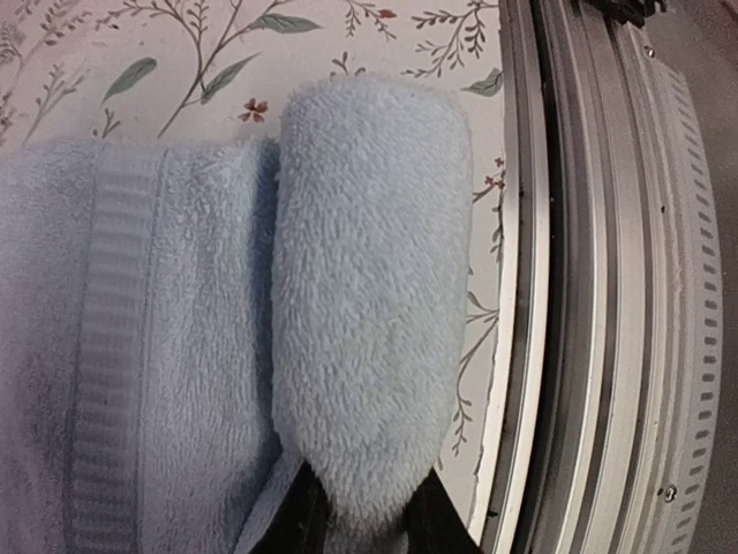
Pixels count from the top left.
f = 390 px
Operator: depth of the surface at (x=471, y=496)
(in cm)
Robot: Approximately 12.5 cm.
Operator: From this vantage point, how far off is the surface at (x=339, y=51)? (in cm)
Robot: Approximately 14.3 cm.
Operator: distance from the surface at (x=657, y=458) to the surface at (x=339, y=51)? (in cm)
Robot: Approximately 24.3 cm.
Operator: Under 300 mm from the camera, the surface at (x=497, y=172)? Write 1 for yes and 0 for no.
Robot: 1
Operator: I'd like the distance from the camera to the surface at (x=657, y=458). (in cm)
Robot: Approximately 14.6 cm.
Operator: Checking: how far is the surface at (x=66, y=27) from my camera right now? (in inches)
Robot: Approximately 4.7 in.
